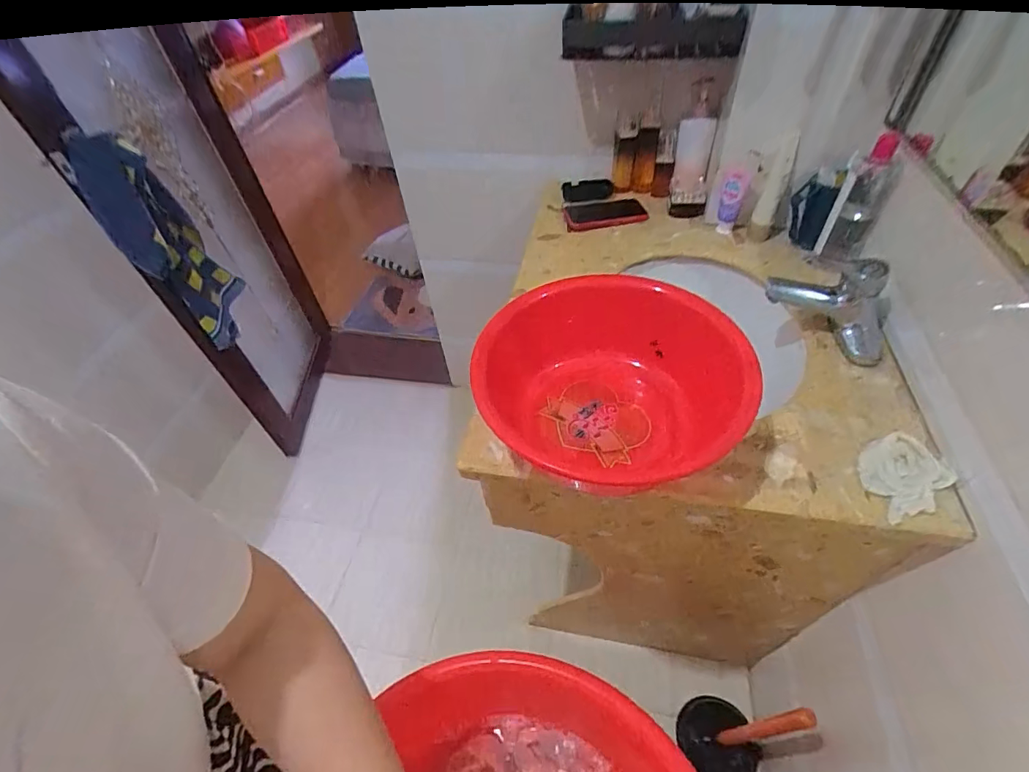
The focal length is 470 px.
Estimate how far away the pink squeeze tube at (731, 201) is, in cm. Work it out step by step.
Opposite edges: (741, 168), (720, 233)
Actual size ≈ 13.1 cm
Apparent size = √((741 - 720)² + (233 - 168)²) = 68 px
Distance = focal length · actual size / apparent size = 470 · 13.1 / 68 = 90.5 cm
